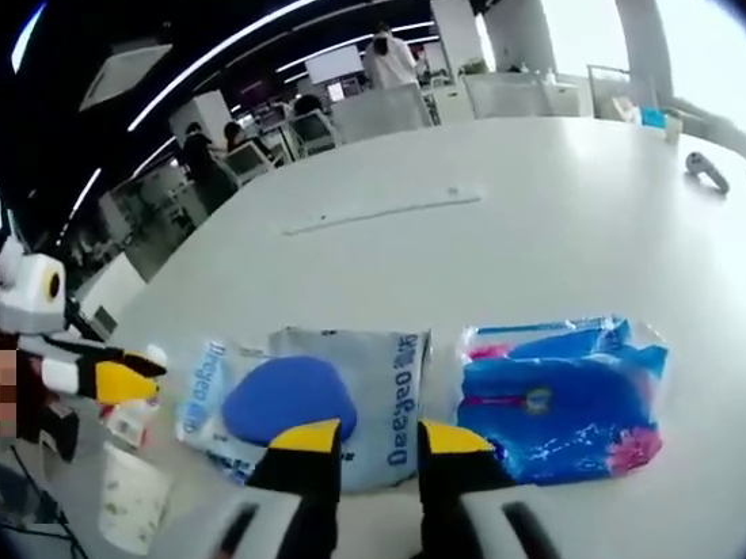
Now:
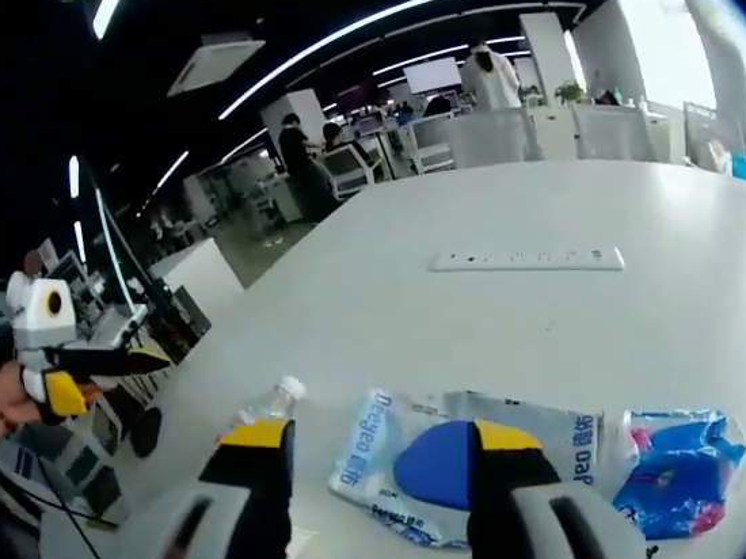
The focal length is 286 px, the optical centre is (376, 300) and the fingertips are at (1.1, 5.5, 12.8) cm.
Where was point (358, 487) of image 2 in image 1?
[196, 434]
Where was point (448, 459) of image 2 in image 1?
[266, 396]
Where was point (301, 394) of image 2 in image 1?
[160, 358]
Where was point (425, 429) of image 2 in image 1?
[249, 371]
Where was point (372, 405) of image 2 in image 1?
[206, 354]
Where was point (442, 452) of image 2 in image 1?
[265, 391]
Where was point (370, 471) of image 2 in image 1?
[207, 417]
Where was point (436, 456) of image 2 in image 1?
[259, 396]
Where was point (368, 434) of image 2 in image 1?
[204, 383]
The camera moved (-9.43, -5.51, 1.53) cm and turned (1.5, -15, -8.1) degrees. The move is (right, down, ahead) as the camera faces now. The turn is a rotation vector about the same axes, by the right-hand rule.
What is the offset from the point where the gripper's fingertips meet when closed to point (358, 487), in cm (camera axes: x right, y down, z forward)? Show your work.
Same point in image 1: (196, 434)
Lens distortion: too large to triangulate
Depth by eye ≈ 19.4 cm
Right of the camera ≈ -1.4 cm
Down from the camera ≈ 15.1 cm
Offset = (right, down, depth) − fingertips = (-1.4, 15.1, 19.4) − (1.1, 5.5, 12.8) = (-2.5, 9.6, 6.6) cm
Between the fingers? no
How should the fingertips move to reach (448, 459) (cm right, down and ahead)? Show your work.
Same point in image 1: (266, 396)
Lens distortion: too large to triangulate
Depth by eye ≈ 19.1 cm
Right of the camera ≈ 5.6 cm
Down from the camera ≈ 12.3 cm
Offset = (right, down, depth) − fingertips = (5.6, 12.3, 19.1) − (1.1, 5.5, 12.8) = (4.5, 6.8, 6.3) cm
Between the fingers? no
